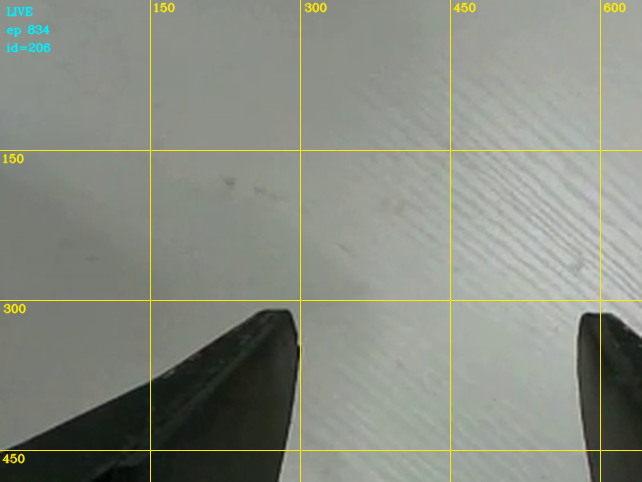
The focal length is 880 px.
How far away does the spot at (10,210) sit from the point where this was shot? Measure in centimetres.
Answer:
20.7
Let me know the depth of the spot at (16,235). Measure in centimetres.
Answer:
20.8
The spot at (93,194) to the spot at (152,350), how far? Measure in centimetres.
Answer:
3.8
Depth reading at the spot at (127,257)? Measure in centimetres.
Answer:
21.0
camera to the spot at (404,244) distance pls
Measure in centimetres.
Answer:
21.7
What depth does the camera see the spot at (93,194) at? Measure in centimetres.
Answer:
20.9
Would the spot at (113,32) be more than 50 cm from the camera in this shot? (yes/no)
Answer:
No
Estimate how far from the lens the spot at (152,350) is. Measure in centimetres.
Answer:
21.2
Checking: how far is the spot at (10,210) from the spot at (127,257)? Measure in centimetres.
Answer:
2.6
